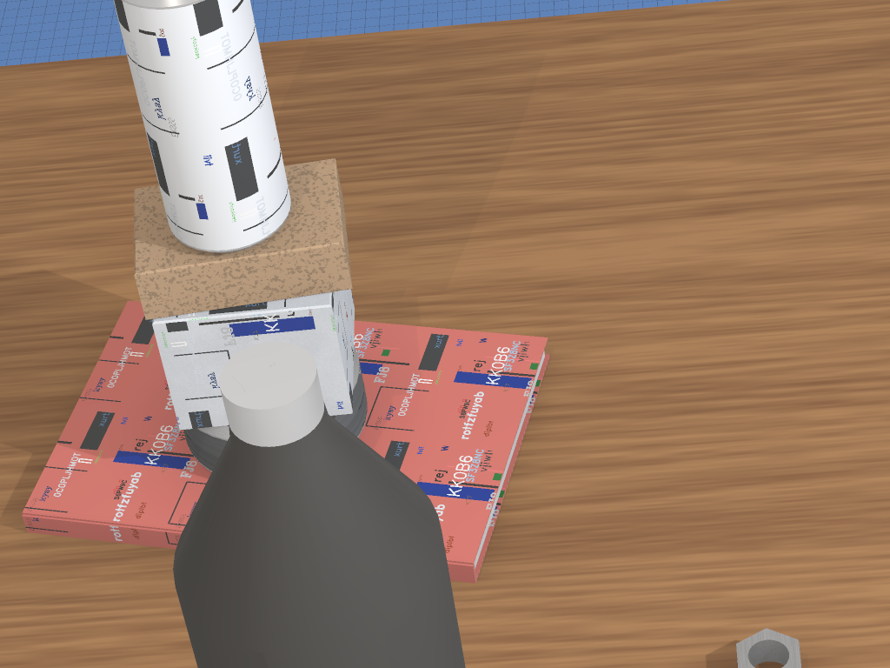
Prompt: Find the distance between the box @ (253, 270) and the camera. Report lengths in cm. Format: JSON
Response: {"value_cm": 112.4}

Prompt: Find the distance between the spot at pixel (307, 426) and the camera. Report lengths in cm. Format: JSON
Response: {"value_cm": 80.8}

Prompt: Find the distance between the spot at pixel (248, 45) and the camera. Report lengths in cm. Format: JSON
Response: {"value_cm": 106.5}

